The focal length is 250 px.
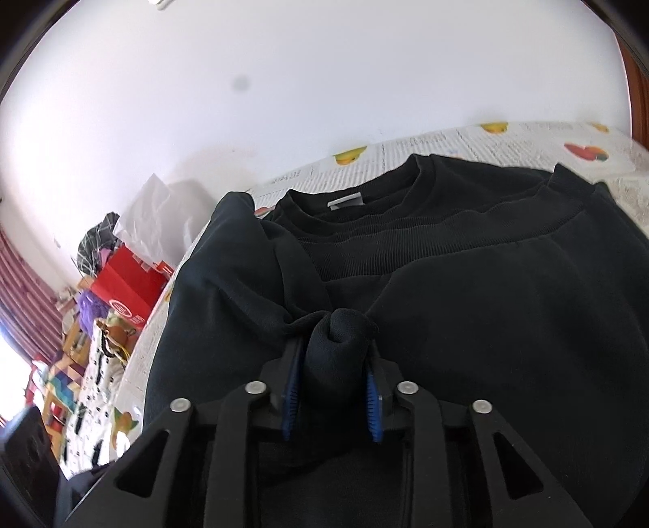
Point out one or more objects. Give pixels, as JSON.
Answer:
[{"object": "sweater", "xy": [467, 293]}]

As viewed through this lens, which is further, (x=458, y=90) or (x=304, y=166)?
(x=304, y=166)

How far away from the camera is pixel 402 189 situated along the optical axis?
8.76 inches

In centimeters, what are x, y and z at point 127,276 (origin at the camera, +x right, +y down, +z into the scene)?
(-51.7, 0.5, 48.4)

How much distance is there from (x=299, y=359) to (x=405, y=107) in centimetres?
36.7

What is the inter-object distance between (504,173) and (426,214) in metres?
0.097

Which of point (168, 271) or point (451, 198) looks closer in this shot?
point (451, 198)

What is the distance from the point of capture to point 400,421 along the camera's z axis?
6.5 cm

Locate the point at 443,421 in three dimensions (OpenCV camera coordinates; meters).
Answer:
(0.035, 0.045, 0.061)

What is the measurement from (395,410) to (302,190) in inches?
12.33

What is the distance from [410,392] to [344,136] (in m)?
0.379

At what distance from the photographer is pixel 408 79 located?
10.34 inches

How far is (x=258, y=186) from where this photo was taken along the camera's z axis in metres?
0.440

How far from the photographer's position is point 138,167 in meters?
0.450

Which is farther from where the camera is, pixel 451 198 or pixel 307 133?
pixel 307 133

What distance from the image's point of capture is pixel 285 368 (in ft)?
0.286

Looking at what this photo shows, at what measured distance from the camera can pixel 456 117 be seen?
11.26 inches

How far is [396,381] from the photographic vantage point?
8.1 cm
